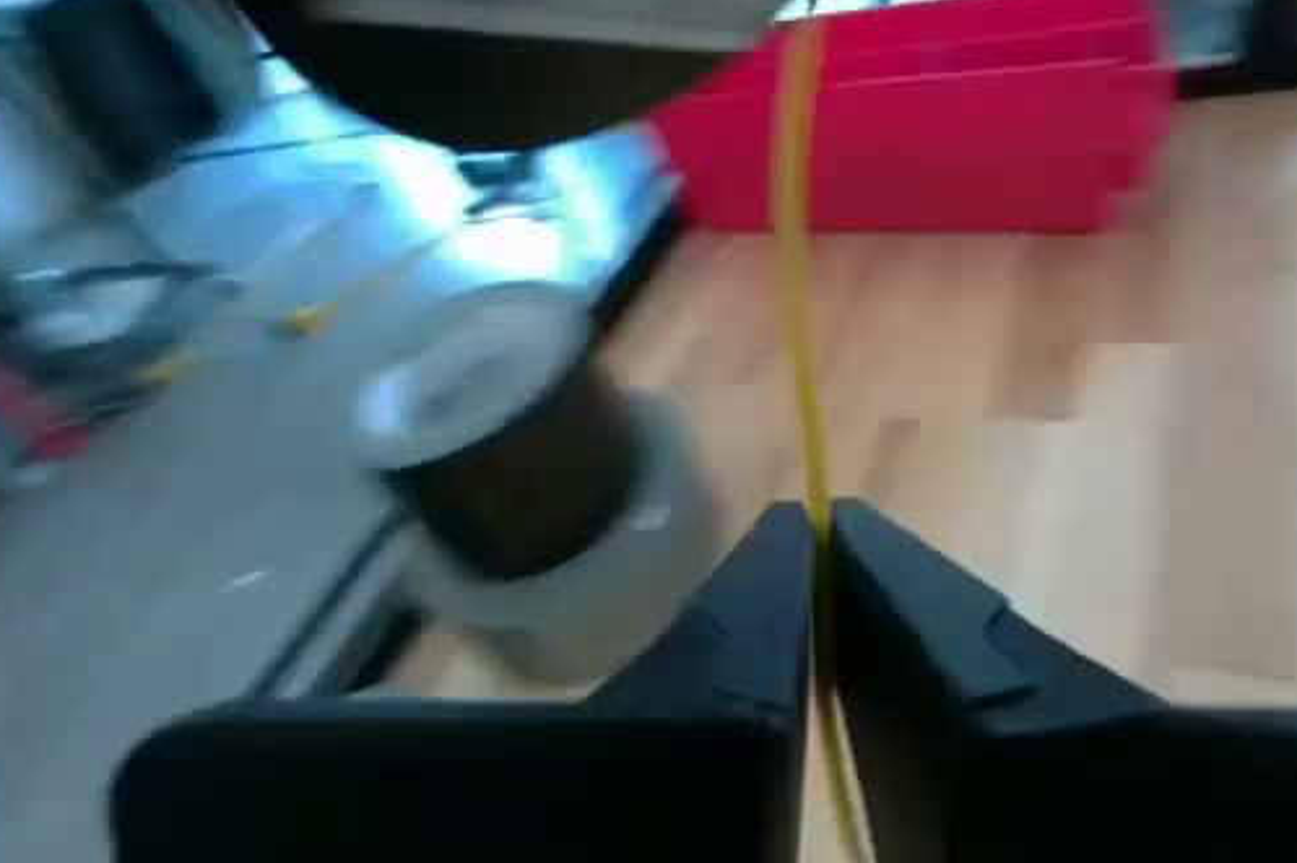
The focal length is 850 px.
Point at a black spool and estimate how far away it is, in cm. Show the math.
Pixel: (495, 422)
Edge pixels: (390, 485), (610, 385)
Size in the image = √((610 − 390)² + (485 − 385)²) = 242 px
Real size ≈ 9.0 cm
Distance from the camera = focal length × real size ÷ size in the image = 850 × 9.0 ÷ 242 = 31.6 cm
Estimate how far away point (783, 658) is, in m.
0.065
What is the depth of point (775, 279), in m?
0.530
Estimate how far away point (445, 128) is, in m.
0.068
